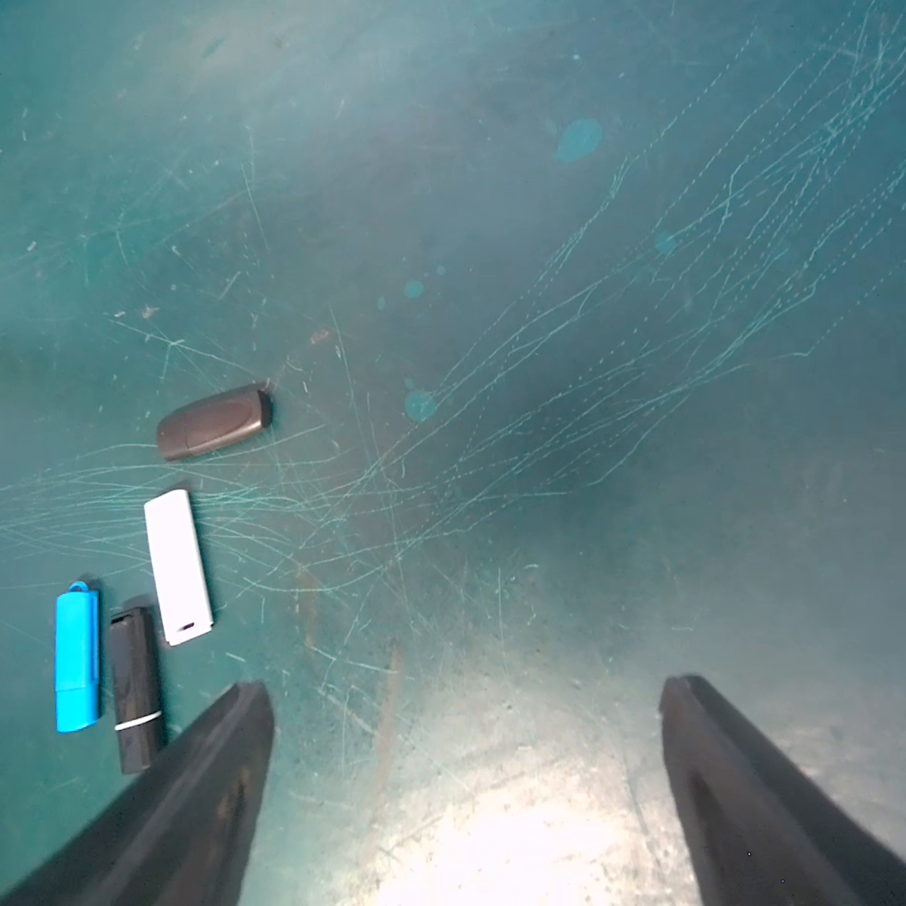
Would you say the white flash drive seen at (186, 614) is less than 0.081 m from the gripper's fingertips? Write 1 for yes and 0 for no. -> 0
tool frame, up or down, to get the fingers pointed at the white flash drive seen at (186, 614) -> down
